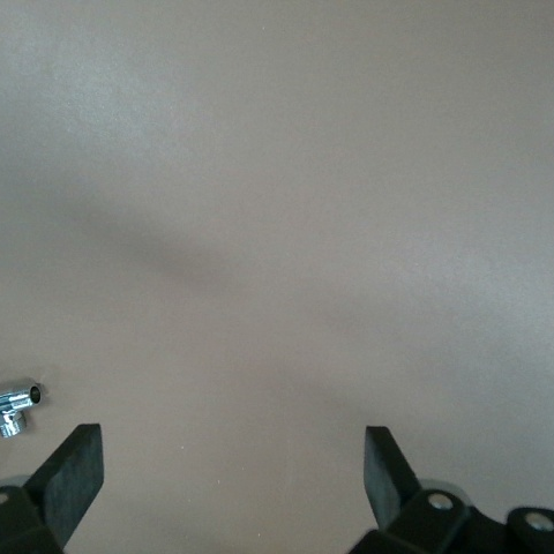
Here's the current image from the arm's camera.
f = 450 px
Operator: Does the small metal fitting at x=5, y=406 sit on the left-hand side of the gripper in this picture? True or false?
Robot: true
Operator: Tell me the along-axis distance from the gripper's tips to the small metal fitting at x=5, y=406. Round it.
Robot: 7 inches
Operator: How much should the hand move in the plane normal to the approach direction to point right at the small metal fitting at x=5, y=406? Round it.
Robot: left: 8 inches and down: 2 inches
